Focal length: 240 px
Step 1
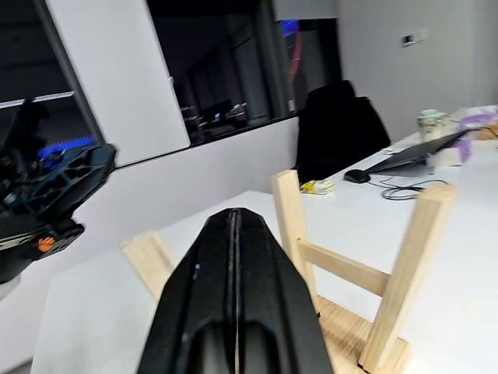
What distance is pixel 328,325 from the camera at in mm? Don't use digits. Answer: Three hundred nineteen millimetres
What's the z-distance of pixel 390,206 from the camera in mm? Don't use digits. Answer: Six hundred thirty-three millimetres
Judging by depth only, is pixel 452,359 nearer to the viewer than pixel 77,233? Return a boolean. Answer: False
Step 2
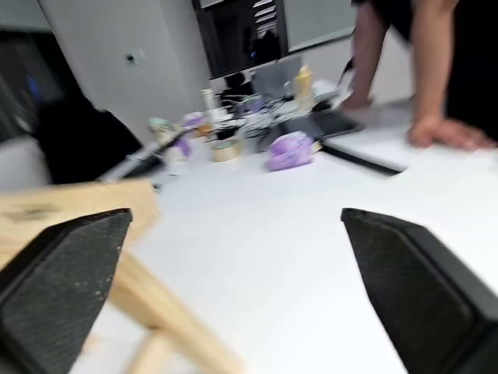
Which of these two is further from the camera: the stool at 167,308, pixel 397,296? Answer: The stool at 167,308
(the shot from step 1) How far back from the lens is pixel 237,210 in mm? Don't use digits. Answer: Ninety-four millimetres
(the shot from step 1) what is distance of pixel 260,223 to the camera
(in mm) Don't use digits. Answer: Eighty-three millimetres
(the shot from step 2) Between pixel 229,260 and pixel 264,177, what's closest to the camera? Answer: Pixel 229,260
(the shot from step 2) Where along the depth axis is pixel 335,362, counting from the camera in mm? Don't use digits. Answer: Two hundred twenty-nine millimetres
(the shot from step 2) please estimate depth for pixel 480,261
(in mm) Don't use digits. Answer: Two hundred eighty-three millimetres
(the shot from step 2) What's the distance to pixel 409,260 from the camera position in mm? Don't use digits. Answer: Sixty-two millimetres
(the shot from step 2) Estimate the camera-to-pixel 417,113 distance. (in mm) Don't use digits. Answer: Five hundred eighty millimetres
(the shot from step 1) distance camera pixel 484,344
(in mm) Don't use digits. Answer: Two hundred seventy-four millimetres
